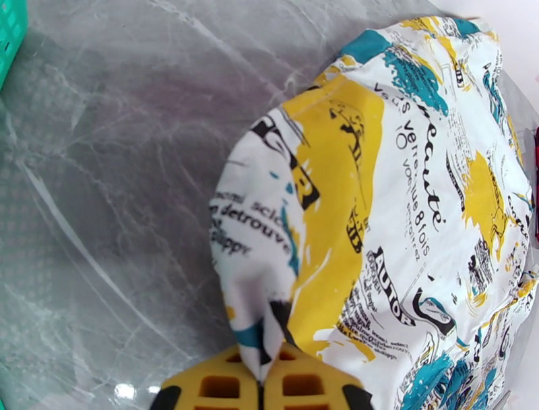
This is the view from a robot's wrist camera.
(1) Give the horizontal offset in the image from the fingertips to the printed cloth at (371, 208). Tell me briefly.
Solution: 5.7 cm to the right, more or less.
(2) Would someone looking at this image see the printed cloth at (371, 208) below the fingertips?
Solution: No.
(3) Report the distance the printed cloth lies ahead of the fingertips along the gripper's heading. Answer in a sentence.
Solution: That'd be 7.3 cm.
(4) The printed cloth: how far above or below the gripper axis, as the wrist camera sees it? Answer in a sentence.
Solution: Jog 1.8 cm up.
